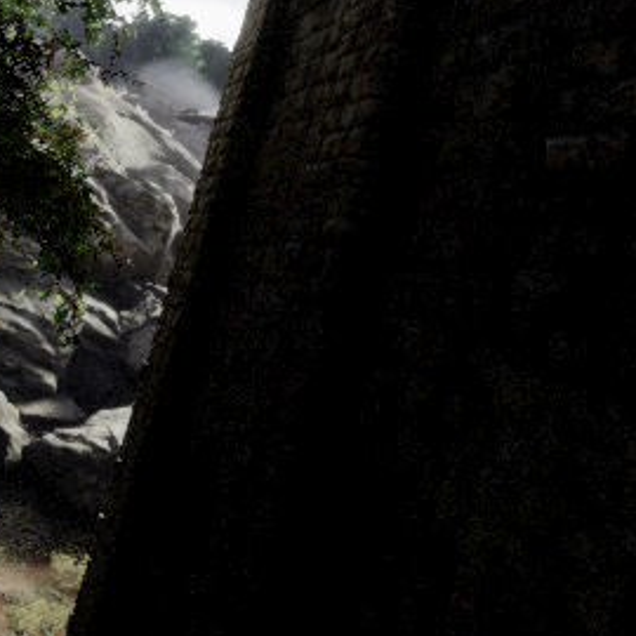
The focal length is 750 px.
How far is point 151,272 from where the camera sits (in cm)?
2956

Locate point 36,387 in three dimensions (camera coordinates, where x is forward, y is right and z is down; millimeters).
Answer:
(23039, -8103, 1881)

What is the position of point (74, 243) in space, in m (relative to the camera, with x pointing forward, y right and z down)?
(7.11, -2.21, -0.72)

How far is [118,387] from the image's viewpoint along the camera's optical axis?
2577 cm

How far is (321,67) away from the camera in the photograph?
10.5 m

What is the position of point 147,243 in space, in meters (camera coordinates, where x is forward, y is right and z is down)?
(28.53, -6.24, -2.91)

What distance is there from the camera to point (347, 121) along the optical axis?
826cm

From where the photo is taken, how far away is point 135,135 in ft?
165

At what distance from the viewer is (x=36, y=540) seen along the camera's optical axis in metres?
17.8

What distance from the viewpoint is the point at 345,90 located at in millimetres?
8518

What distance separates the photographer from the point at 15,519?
18394 mm

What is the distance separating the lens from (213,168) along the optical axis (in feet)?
42.0
